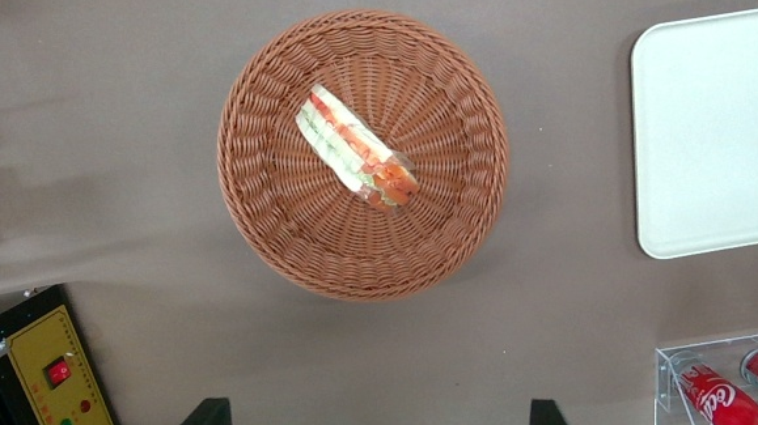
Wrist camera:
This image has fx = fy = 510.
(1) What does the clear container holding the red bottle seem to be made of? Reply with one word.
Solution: Plastic
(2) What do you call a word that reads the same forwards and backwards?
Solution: A palindrome
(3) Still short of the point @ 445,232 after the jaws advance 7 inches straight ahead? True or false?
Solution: true
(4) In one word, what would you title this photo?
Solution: Lunchtime
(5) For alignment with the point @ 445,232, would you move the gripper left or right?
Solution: right
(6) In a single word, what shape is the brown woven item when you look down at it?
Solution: Round
